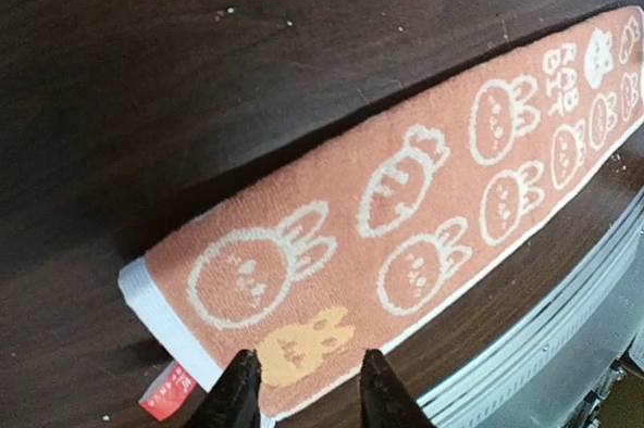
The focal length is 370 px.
Q: Which direction along each gripper axis, and how far, to get the fingertips on the red tag? (in centimeters)
A: 7.2 left, 7.8 down and 3.2 forward
Q: Quick sanity check: is the orange towel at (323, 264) closer than 10 centimetres to the end effector tips? Answer yes or no.
A: yes
